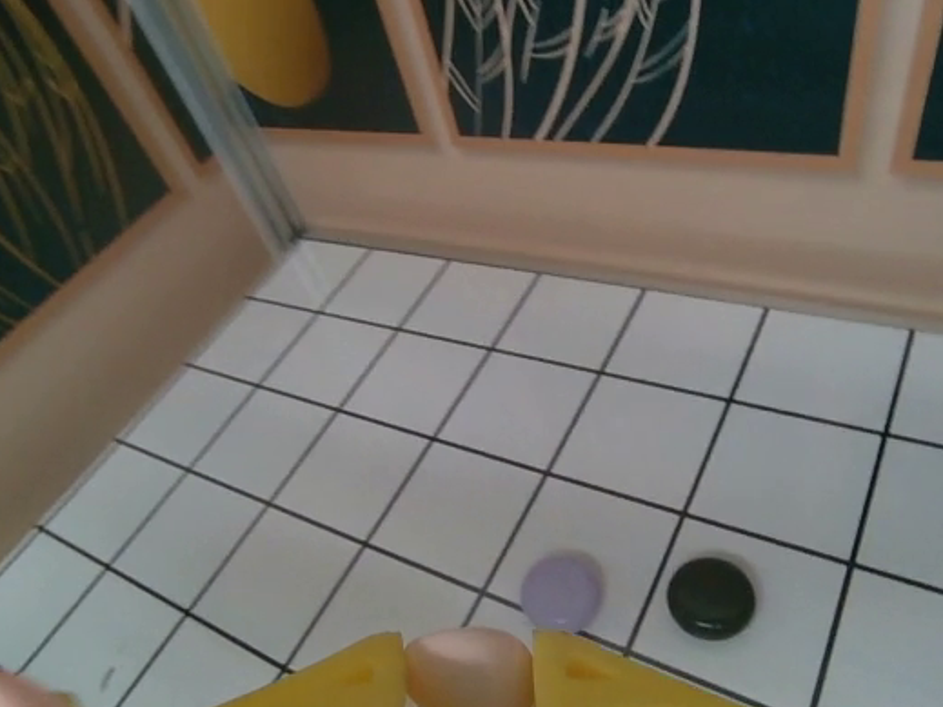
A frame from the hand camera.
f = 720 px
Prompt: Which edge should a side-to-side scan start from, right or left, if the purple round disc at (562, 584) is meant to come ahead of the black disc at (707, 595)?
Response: left

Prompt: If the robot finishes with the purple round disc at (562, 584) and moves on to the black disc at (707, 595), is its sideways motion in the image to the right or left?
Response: right

